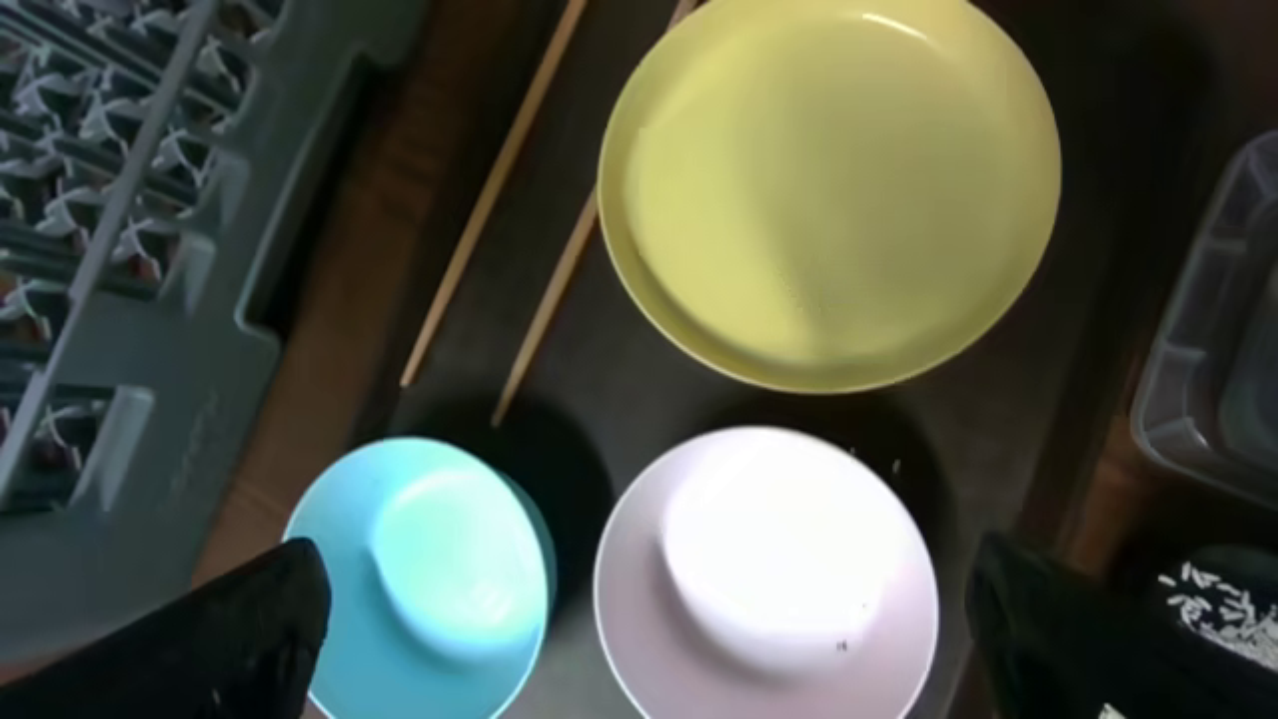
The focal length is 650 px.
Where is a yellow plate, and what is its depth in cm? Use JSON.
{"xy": [831, 158], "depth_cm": 28.4}
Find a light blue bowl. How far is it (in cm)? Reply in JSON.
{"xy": [428, 532], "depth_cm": 30.0}
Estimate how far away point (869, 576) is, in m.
0.26
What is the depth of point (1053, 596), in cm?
7.4
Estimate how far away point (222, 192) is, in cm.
27.7
